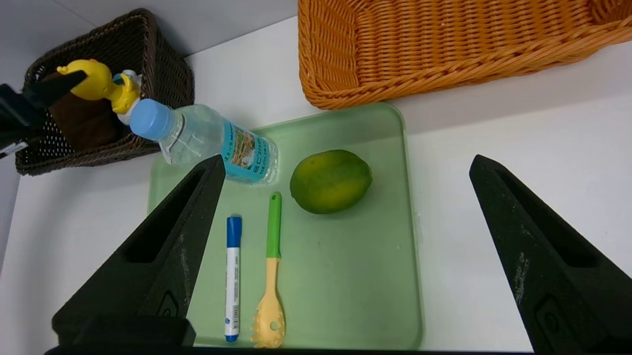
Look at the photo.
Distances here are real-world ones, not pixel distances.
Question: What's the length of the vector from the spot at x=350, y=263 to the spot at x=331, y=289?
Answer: 3.5 centimetres

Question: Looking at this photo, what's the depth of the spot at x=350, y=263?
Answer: 34.4 centimetres

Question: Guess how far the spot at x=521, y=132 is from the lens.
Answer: 31.3 centimetres

